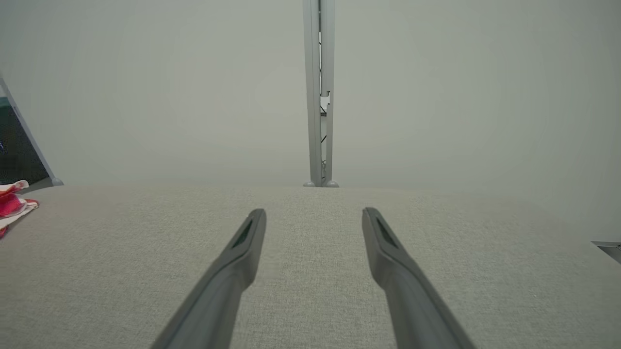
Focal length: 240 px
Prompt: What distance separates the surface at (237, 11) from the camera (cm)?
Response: Somewhere near 56.1 centimetres.

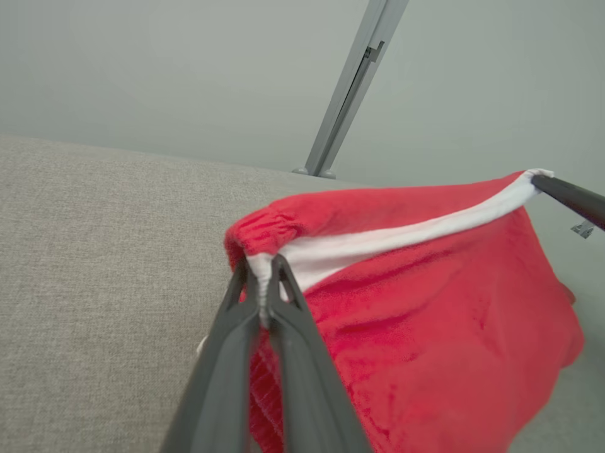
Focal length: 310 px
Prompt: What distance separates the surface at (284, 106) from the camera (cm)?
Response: Somewhere near 59.9 centimetres.

